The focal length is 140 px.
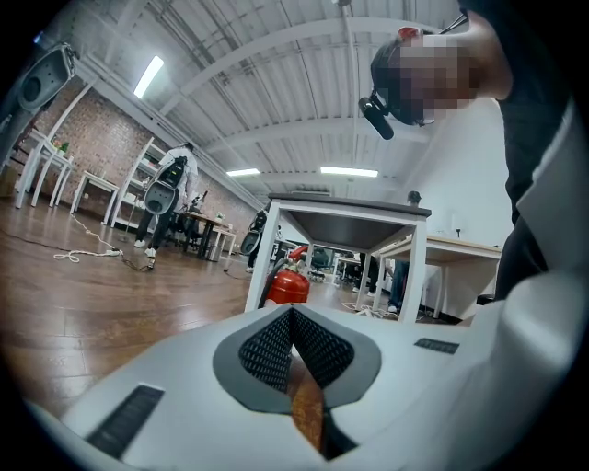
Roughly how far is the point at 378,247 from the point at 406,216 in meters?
0.789

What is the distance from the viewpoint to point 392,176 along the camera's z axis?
10.074ft

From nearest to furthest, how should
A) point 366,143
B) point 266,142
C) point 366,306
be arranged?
point 366,306, point 366,143, point 266,142

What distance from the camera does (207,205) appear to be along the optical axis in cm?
416.0

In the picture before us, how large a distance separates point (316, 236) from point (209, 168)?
4340 millimetres

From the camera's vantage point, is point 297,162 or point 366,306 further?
point 297,162

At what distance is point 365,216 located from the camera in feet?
1.898

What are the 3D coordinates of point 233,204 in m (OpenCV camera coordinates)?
(-2.306, -1.082, 5.248)

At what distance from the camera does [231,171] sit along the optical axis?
12.051 ft

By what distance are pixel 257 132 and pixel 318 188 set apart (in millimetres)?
2712

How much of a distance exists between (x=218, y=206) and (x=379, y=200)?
5.622 metres

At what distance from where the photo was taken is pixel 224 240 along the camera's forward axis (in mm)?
4841

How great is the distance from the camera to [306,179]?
3.994 m

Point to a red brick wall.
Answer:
(86, 148)

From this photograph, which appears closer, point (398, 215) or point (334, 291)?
point (398, 215)

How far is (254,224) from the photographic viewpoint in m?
2.473

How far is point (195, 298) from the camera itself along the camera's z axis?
2.595 feet

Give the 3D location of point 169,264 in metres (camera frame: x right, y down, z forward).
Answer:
(-1.393, 0.375, 1.277)
